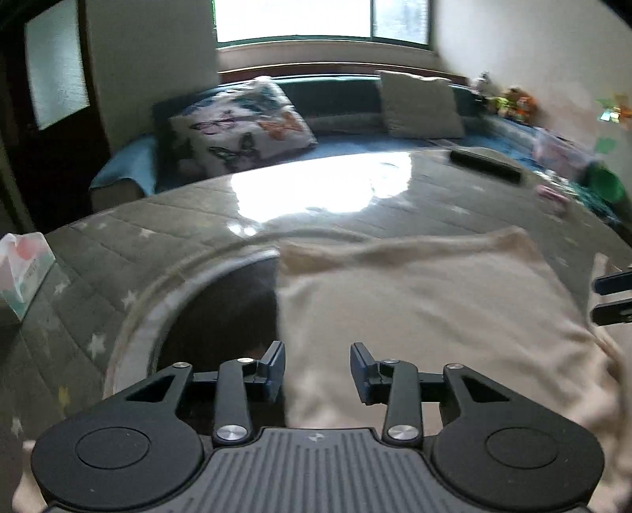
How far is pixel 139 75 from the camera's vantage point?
3.903 feet

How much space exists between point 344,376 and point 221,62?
246.2cm

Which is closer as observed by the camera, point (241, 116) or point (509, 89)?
point (241, 116)

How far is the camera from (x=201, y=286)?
10.51 inches

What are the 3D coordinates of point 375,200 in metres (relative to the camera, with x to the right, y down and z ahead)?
(0.075, -0.102, 0.375)

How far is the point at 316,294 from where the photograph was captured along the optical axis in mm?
252

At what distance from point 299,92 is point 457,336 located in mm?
1745

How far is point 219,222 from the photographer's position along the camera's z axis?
1.132ft

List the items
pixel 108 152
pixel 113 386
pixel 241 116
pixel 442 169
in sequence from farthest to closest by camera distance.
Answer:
pixel 108 152, pixel 241 116, pixel 442 169, pixel 113 386

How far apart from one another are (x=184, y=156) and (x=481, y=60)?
2471 millimetres

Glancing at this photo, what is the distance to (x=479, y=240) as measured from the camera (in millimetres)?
305

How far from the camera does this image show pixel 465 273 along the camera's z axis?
267 mm

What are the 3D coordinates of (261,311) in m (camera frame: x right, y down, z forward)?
(-0.049, 0.029, 0.246)

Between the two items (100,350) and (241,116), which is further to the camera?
(241,116)

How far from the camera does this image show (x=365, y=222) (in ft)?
1.100

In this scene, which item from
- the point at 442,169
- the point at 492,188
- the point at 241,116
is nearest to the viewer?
the point at 492,188

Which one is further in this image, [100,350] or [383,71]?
[383,71]

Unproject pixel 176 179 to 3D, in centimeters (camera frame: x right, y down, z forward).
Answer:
(-67.9, -47.0, 123.3)

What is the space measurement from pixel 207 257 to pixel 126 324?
4.42 inches

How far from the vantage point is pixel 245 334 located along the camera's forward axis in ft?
0.752

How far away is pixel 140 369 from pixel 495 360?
28.6 cm

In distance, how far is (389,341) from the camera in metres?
0.215

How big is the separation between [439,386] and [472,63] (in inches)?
115.29
